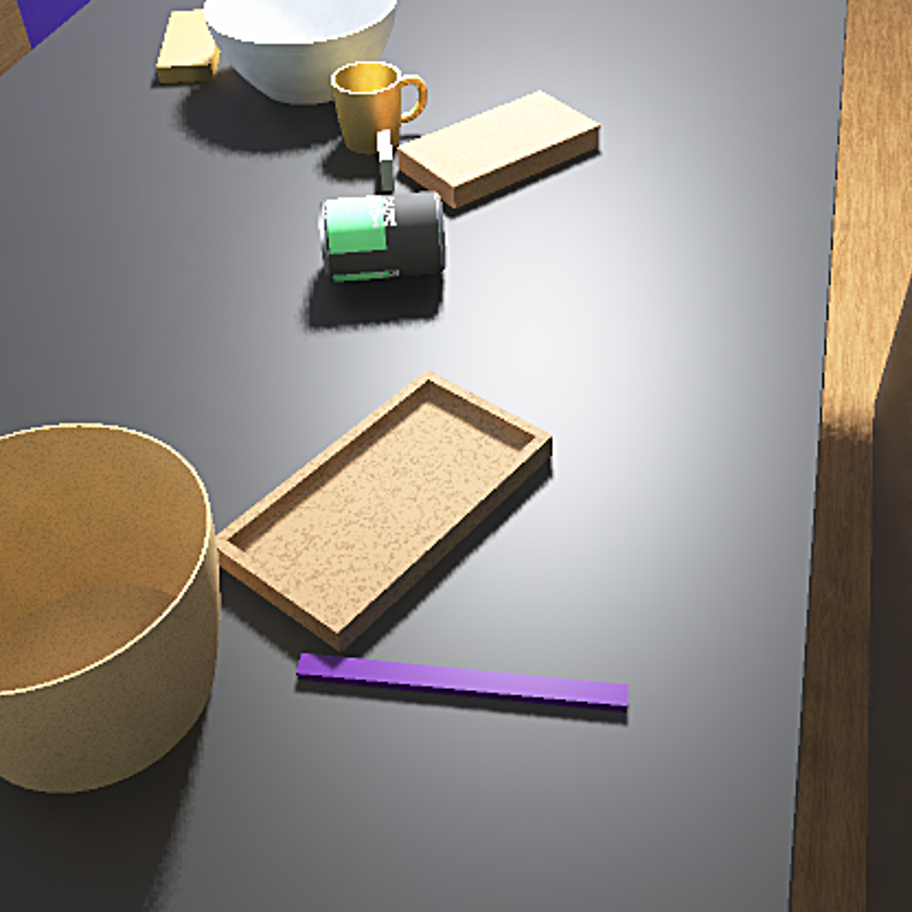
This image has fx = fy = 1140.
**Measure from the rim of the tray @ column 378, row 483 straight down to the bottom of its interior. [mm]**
13

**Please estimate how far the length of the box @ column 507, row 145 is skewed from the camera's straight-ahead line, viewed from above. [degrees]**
56

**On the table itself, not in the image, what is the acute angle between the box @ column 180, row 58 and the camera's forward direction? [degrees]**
1

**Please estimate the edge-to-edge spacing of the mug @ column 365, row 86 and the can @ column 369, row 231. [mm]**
172

